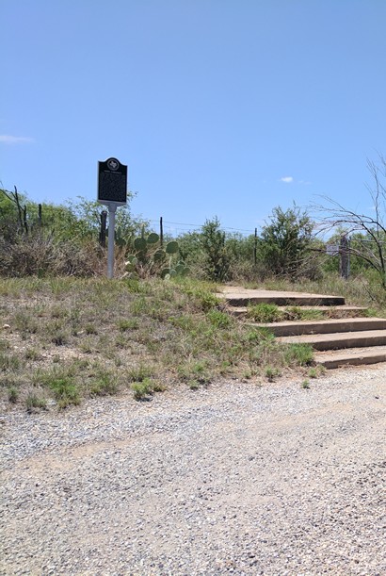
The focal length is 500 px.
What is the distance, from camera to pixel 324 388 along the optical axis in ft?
19.3

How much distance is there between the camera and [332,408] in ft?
16.9

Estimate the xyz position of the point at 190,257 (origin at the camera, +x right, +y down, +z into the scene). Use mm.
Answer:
(-69, -879, 14555)

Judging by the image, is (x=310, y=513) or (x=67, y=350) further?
(x=67, y=350)

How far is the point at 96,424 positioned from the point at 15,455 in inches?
32.1

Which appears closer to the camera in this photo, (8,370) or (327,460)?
(327,460)

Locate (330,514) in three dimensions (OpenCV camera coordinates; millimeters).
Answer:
(847, 1387, 3061)

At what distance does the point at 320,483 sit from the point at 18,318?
4436mm

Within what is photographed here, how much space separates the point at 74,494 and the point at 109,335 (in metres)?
3.41

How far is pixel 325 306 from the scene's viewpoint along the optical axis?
941 centimetres

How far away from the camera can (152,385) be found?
17.4 feet

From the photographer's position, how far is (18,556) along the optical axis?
2561mm

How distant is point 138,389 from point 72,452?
4.48 ft

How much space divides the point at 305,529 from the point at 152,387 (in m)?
2.65

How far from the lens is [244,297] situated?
8539 mm

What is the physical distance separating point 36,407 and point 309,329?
16.0 ft

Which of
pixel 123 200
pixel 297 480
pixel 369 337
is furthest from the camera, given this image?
pixel 123 200

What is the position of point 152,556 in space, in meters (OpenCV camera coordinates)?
(-0.21, 1.40, 2.60)

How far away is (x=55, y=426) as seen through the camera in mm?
4219

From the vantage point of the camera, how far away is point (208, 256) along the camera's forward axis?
559 inches

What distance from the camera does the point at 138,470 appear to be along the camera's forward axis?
354 cm

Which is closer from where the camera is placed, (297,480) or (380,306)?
(297,480)

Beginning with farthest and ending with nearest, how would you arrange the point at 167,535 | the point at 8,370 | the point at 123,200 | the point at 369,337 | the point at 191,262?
the point at 191,262 → the point at 123,200 → the point at 369,337 → the point at 8,370 → the point at 167,535
